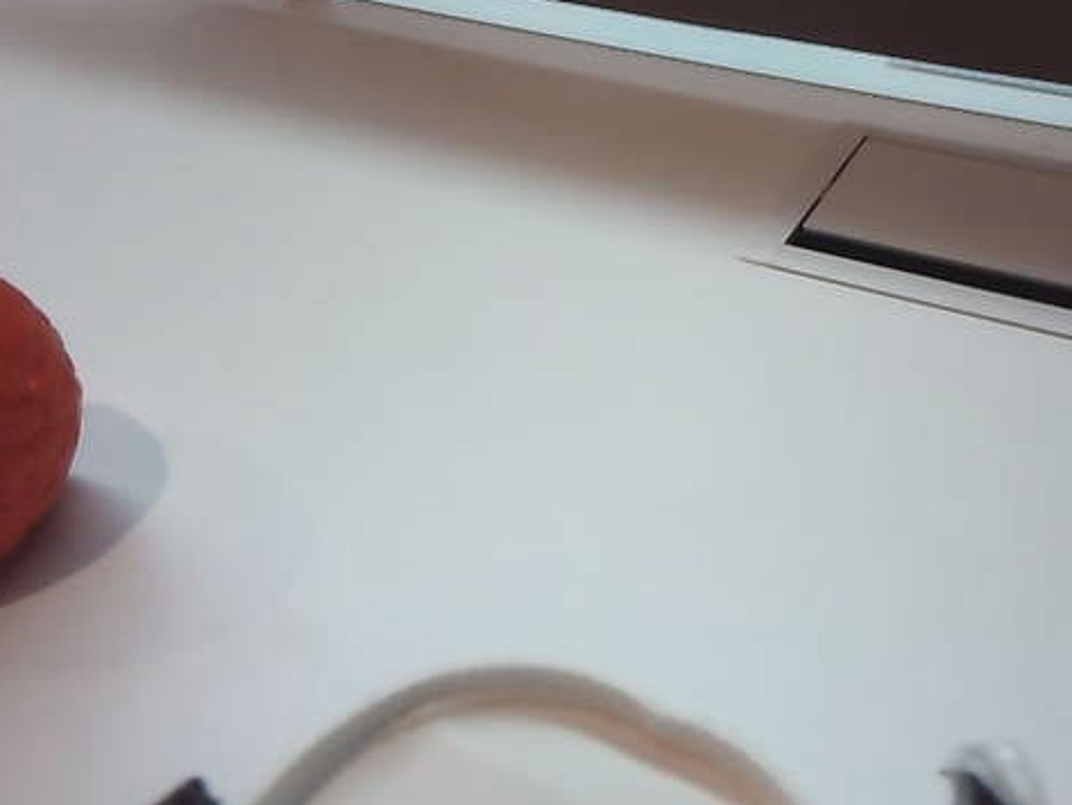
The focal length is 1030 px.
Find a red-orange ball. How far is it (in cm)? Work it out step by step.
Location: (16, 402)
Edge pixels: (14, 289), (14, 547)
Apparent size = 547 - 289 = 258 px
Physical size ≈ 5.5 cm
Distance = focal length · physical size / apparent size = 1030 · 5.5 / 258 = 22.0 cm
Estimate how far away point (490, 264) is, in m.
0.338
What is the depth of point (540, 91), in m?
0.449
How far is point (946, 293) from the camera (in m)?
0.327
